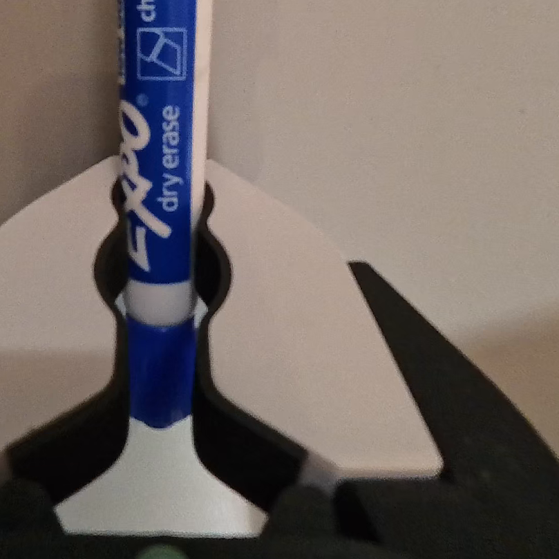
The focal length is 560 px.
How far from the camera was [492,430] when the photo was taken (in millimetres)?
80

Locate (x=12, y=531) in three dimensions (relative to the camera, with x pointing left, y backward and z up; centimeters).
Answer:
(2.8, -5.7, -2.5)

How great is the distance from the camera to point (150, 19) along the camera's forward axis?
88 millimetres

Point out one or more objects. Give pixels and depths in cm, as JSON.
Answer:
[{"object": "blue marker", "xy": [166, 36], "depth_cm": 9.0}]

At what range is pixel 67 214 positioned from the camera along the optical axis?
0.325 feet

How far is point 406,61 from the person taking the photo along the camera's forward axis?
148 mm

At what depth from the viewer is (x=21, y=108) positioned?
125 mm

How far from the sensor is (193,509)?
19.9 cm

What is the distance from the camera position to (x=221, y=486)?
197 mm

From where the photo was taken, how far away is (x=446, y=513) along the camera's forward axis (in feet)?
0.229
